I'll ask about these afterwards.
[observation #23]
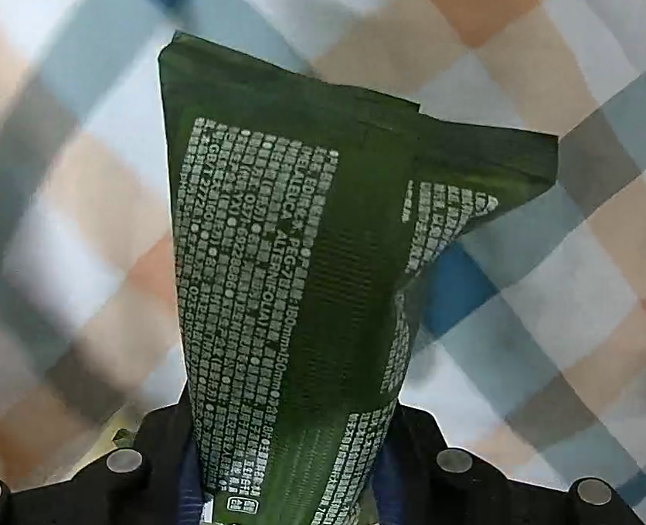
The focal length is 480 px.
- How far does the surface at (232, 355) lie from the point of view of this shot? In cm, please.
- 8.2cm.
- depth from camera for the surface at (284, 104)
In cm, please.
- 7.9cm.
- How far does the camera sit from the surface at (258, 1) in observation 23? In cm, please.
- 12.2cm.
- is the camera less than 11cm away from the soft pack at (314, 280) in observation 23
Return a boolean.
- True
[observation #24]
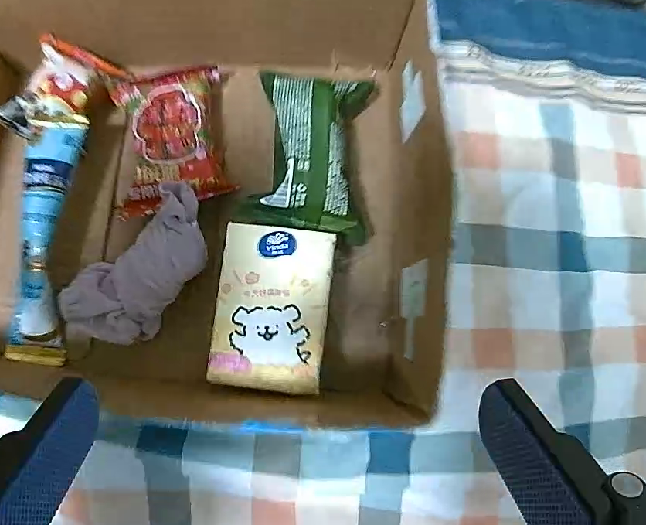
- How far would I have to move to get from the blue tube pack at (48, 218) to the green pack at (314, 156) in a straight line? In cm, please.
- 17.8cm.
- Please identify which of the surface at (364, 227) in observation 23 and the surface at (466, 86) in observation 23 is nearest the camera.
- The surface at (364, 227) in observation 23.
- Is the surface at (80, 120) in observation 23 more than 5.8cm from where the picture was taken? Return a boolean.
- True
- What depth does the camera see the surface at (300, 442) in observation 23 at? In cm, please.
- 8.7cm.
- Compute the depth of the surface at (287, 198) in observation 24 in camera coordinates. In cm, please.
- 27.8cm.
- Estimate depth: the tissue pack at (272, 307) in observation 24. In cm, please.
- 26.0cm.
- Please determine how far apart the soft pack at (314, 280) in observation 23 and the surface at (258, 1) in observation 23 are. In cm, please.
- 9.1cm.
